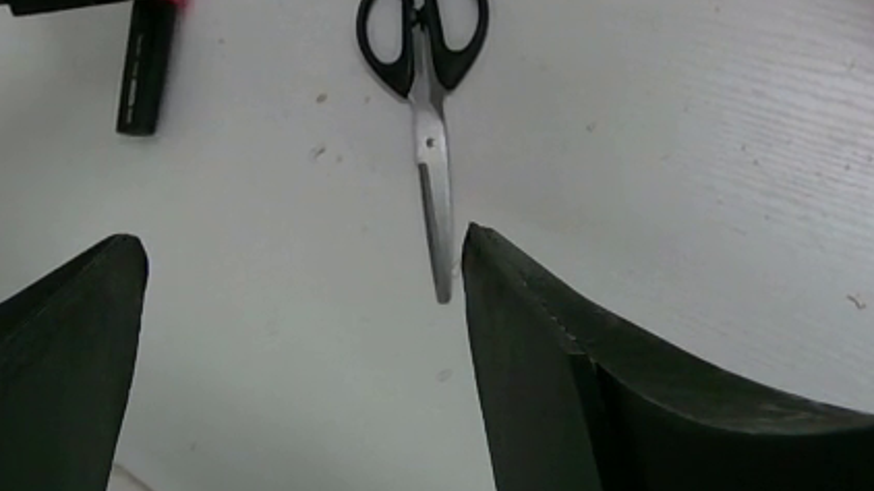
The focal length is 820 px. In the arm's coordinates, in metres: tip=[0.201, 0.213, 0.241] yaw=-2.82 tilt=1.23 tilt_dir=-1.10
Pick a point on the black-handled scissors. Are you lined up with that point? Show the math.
Black-handled scissors: at (431, 63)
Going straight down, the gripper lands at: (529, 340)
Error right in the image ≈ -0.032 m
Error up in the image ≈ 0.126 m
Image right, in the arm's axes = (cos(yaw), sin(yaw)) = (cos(-2.82), sin(-2.82)) = (-0.949, -0.316)
Image up, in the arm's axes = (-sin(yaw), cos(yaw)) = (0.316, -0.949)
Move = error right × image right + error up × image up = -0.032 × (-0.949, -0.316) + 0.126 × (0.316, -0.949) = (0.070, -0.109) m
Goal = tip + move = (0.201, 0.213) + (0.070, -0.109) = (0.271, 0.104) m
Length of the move = √(0.070² + (-0.109)²) = 0.130 m
Lined up (within 0.02 m)? 0.130 ≥ 0.02, so no
